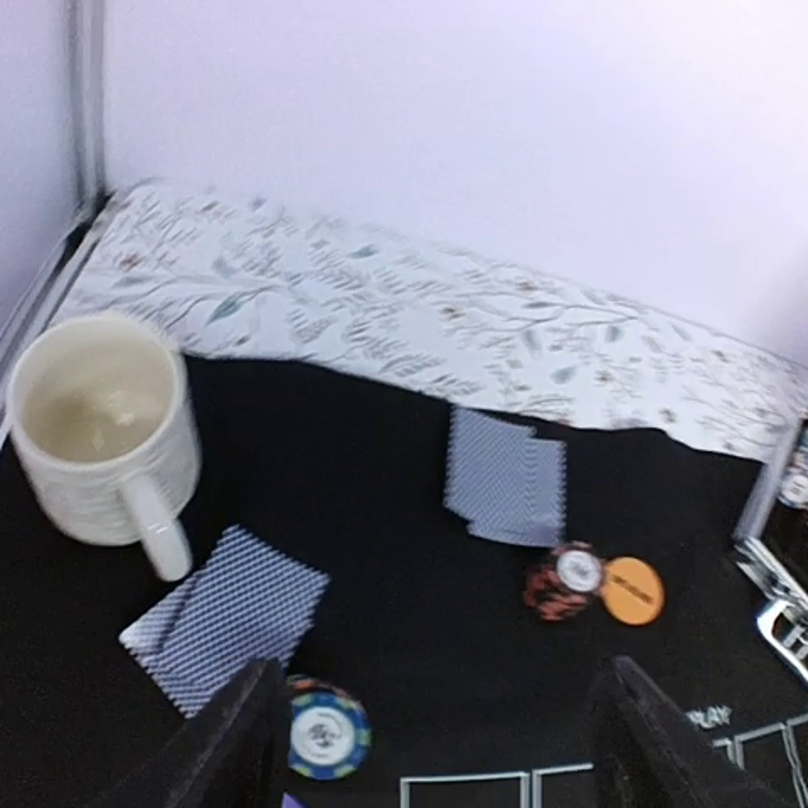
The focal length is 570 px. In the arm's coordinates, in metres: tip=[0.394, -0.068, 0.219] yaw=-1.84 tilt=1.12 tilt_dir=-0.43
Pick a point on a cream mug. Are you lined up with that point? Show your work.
Cream mug: pixel (96, 396)
Where the gripper would land, going straight down: (318, 729)
Offset right in the image ≈ -0.148 m
Offset up in the image ≈ 0.161 m
Image right, in the arm's axes = (cos(yaw), sin(yaw)) = (cos(-1.84), sin(-1.84)) = (-0.266, -0.964)
Image up, in the arm's axes = (-sin(yaw), cos(yaw)) = (0.964, -0.266)
Move = offset right × image right + offset up × image up = -0.148 × (-0.266, -0.964) + 0.161 × (0.964, -0.266) = (0.195, 0.100) m
Target = tip + move = (0.394, -0.068) + (0.195, 0.100) = (0.589, 0.032) m
Length of the move = √(0.195² + 0.100²) = 0.219 m
Lined up (within 0.02 m)? 0.219 ≥ 0.02, so no
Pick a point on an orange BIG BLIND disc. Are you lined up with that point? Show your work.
Orange BIG BLIND disc: pixel (632, 590)
Where the gripper would land, going straight down: (318, 729)
Offset right in the image ≈ 0.209 m
Offset up in the image ≈ 0.098 m
Image right, in the arm's axes = (cos(yaw), sin(yaw)) = (cos(-1.84), sin(-1.84)) = (-0.266, -0.964)
Image up, in the arm's axes = (-sin(yaw), cos(yaw)) = (0.964, -0.266)
Move = offset right × image right + offset up × image up = 0.209 × (-0.266, -0.964) + 0.098 × (0.964, -0.266) = (0.039, -0.228) m
Target = tip + move = (0.394, -0.068) + (0.039, -0.228) = (0.433, -0.296) m
Length of the move = √(0.039² + (-0.228)²) = 0.231 m
Lined up (within 0.02 m)? 0.231 ≥ 0.02, so no
